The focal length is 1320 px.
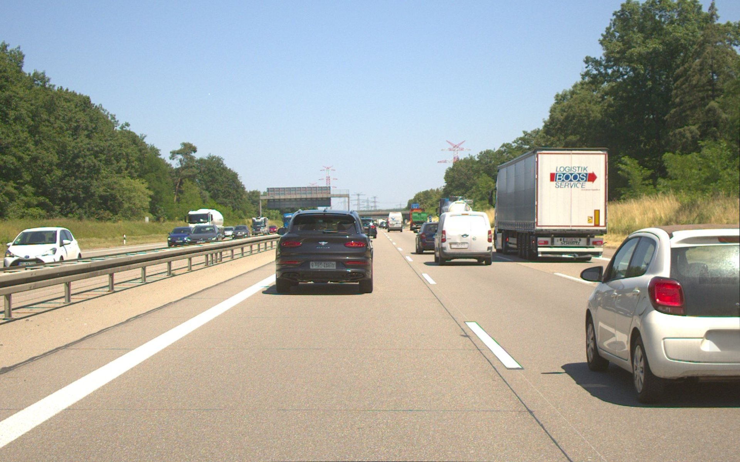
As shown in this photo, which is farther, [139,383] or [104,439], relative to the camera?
[139,383]

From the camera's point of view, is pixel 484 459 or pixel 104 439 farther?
pixel 104 439

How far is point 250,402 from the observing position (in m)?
11.0

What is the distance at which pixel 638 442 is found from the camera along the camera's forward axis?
9.09 metres

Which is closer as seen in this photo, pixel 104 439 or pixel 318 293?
pixel 104 439

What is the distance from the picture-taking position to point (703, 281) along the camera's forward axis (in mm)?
9469

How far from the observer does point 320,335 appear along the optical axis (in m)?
17.5

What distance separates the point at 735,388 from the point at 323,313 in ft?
40.9

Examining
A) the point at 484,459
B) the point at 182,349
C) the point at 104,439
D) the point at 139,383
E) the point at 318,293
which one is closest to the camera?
the point at 484,459

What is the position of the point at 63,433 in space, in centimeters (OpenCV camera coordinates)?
(-216, 146, 939)

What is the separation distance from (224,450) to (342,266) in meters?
15.6

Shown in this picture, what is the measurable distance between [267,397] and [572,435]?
3052 millimetres

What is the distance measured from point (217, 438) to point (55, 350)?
6.57m

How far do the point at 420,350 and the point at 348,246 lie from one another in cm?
931

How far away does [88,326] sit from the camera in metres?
18.6

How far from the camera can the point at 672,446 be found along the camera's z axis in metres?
8.97

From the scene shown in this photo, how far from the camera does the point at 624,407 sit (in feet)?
35.4

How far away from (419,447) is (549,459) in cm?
91

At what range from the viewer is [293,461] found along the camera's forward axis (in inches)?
325

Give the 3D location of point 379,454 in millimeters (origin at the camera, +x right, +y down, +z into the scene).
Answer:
(75, 1462, 8507)

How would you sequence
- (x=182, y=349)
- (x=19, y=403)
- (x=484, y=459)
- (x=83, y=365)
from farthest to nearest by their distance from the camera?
(x=182, y=349) → (x=83, y=365) → (x=19, y=403) → (x=484, y=459)

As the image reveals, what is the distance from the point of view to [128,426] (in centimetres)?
963

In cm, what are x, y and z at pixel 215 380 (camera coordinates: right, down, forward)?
(-146, 147, 1262)
